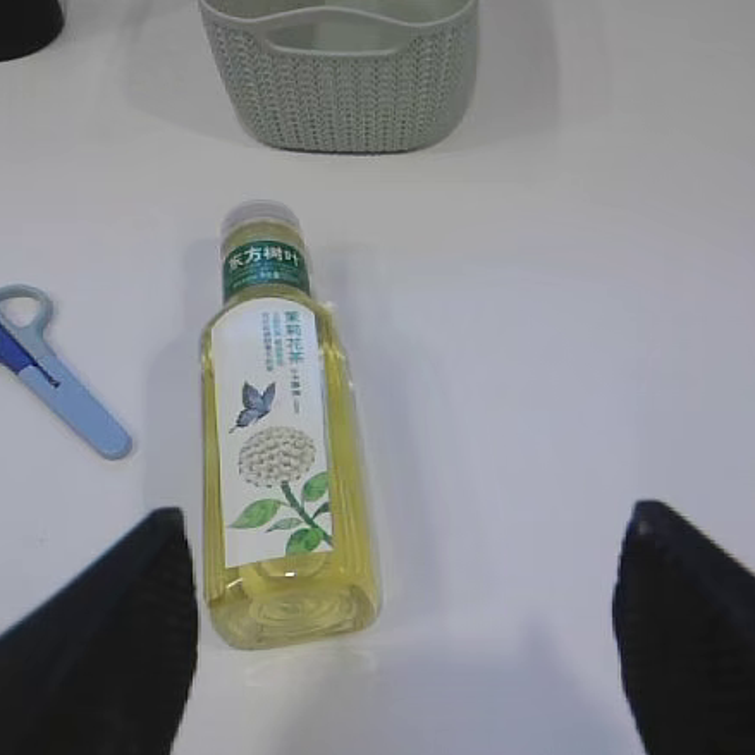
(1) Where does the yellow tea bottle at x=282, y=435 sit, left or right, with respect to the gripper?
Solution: left
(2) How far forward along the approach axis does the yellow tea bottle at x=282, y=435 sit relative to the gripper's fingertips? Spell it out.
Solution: eighteen centimetres
